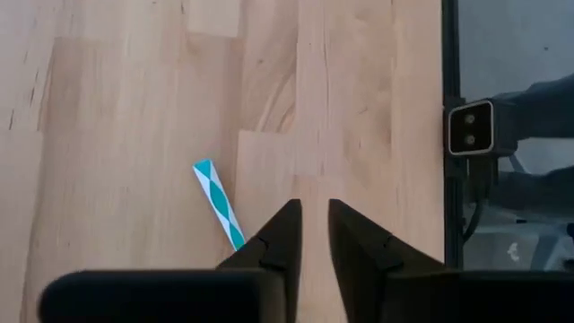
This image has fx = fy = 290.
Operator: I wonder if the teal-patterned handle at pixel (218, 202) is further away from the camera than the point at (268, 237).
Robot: yes
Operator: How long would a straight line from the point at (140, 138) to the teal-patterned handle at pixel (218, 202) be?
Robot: Approximately 77 millimetres.
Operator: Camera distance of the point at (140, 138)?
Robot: The point at (140, 138) sits about 221 millimetres away.
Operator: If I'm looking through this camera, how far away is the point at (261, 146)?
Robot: The depth is 241 millimetres.
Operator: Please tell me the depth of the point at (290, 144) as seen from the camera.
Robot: Around 246 millimetres.
